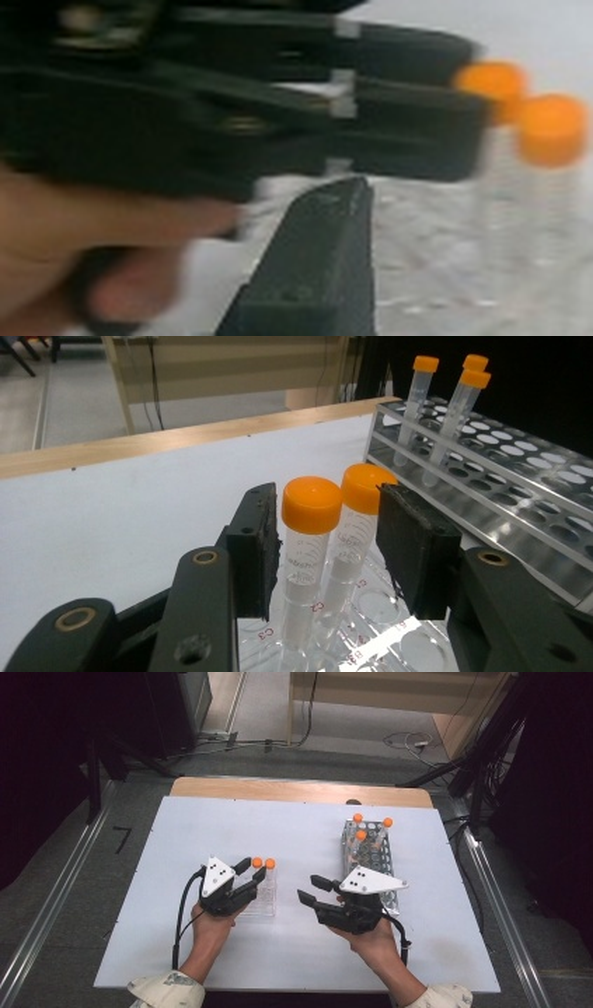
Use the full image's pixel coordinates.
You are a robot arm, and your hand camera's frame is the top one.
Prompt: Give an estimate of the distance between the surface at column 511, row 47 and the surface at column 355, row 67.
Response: 257 millimetres

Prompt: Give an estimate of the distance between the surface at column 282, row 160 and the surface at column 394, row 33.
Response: 69 millimetres

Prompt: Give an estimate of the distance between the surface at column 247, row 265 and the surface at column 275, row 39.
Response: 151 millimetres

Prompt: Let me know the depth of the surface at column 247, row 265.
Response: 363 millimetres

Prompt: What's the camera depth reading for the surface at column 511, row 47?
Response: 465 millimetres

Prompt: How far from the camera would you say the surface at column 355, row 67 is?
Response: 240 millimetres

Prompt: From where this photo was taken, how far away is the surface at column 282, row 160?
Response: 190 millimetres

